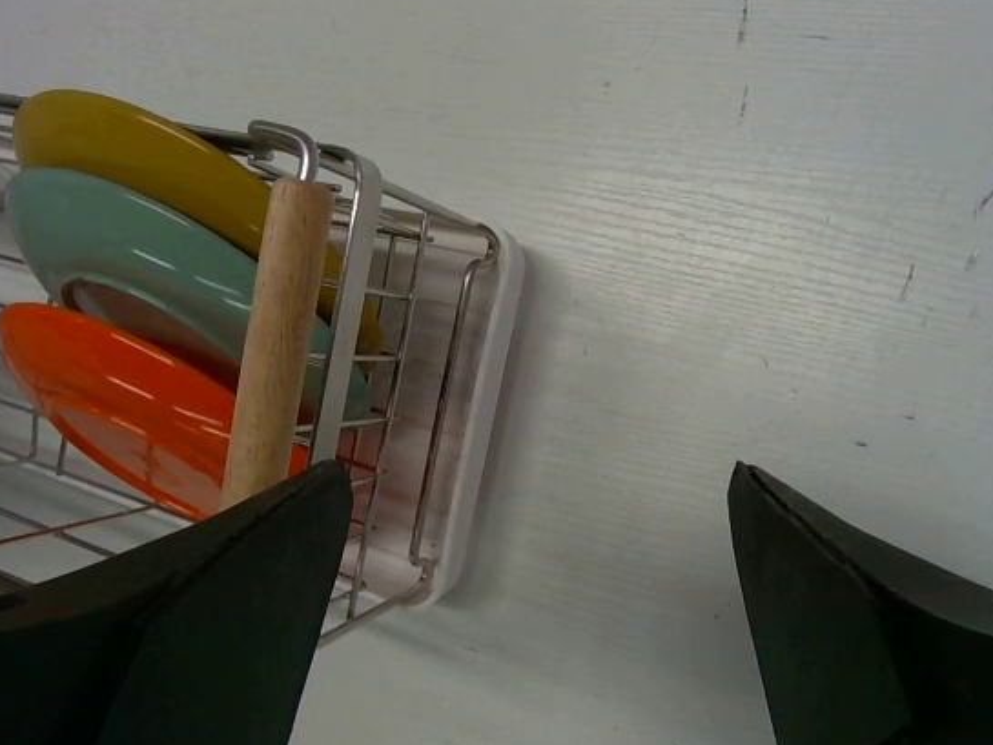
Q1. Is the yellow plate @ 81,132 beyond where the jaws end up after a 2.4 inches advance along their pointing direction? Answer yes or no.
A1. yes

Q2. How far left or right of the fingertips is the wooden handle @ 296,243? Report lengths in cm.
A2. Estimate: 5.9 centimetres to the left.

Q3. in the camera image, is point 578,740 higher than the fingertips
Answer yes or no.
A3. No.

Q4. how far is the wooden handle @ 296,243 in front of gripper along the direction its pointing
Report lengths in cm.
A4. 5.5 centimetres ahead.

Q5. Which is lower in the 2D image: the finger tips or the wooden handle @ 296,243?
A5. The finger tips are lower in the 2D image.

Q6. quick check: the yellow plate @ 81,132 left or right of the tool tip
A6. Confirmed: left.

